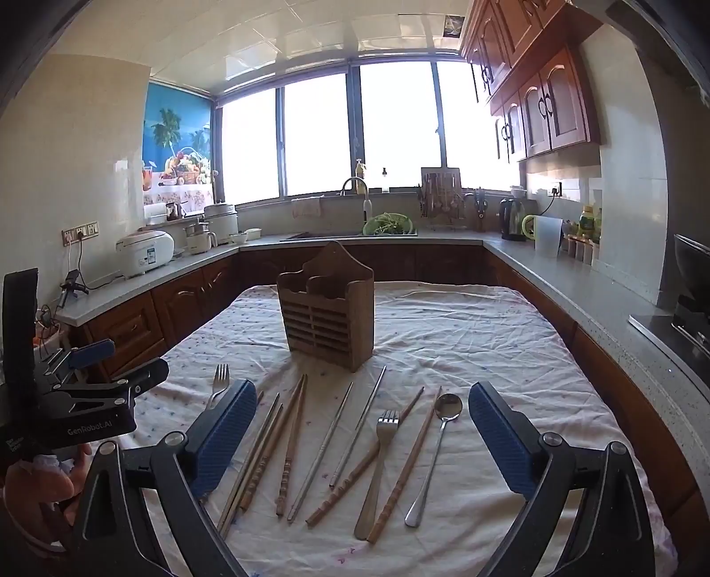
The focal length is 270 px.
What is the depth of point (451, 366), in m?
0.408
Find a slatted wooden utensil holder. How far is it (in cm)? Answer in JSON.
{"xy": [326, 301], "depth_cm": 39.9}
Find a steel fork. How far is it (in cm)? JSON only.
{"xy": [388, 423], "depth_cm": 29.8}
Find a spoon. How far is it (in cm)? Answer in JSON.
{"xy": [449, 405], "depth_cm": 30.8}
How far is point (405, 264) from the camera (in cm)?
144.4
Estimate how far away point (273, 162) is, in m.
2.095
